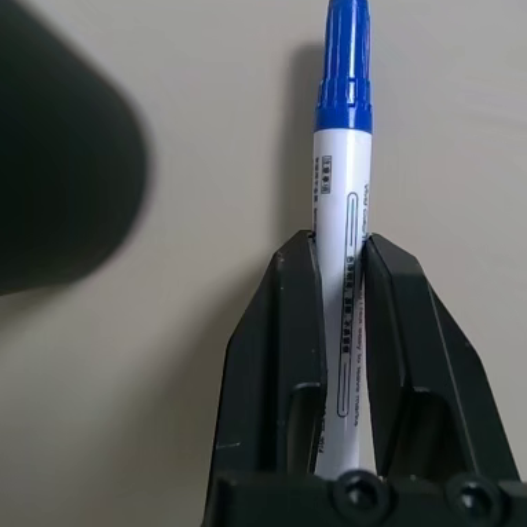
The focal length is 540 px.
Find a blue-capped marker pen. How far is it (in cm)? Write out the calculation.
Location: (341, 135)
Endpoints: (315, 235), (366, 235)
Span in the image = 366 - 315 = 51 px
Real span ~ 1.1 cm
Distance from the camera = focal length * real span / span in the image = 540 * 1.1 / 51 = 11.6 cm
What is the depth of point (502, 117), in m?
0.133
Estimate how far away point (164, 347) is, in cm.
14.1
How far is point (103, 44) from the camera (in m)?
0.152
